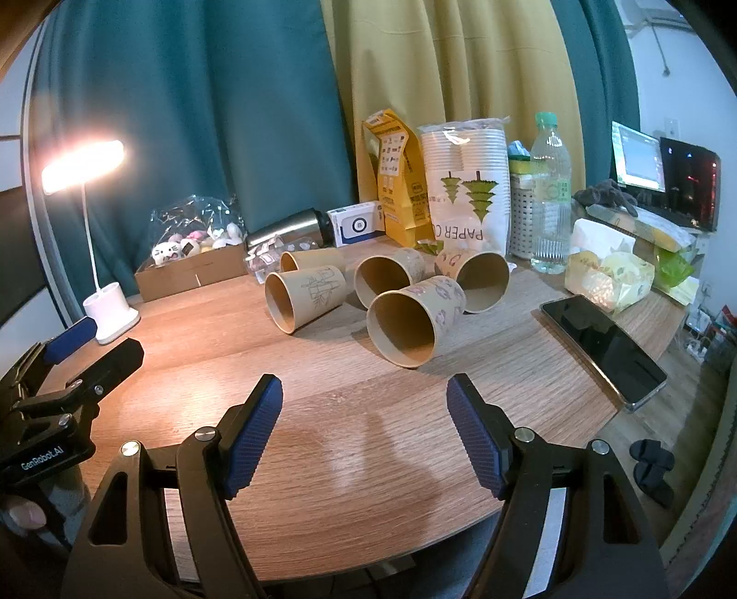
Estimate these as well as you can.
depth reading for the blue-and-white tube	no blue-and-white tube in this image
excess range of the point at (230, 173) relative to the phone at (603, 350)	13 in
viewer distance to the steel flask	21 in
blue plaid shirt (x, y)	can't see any blue plaid shirt
nearer item, the point at (441, 121) vs the point at (342, 372)	the point at (342, 372)
yellow bag pixel	(392, 179)
